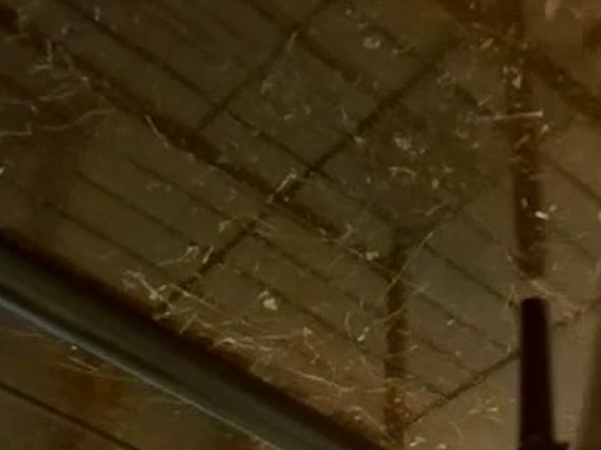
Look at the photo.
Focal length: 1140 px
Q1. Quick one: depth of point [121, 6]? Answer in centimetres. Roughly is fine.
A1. 39

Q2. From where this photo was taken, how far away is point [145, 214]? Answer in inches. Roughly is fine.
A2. 18

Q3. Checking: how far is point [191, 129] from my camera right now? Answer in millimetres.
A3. 428

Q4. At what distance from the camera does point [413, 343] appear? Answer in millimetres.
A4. 502

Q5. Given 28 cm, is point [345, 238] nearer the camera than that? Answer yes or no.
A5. No

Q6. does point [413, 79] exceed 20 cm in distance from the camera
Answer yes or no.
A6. Yes

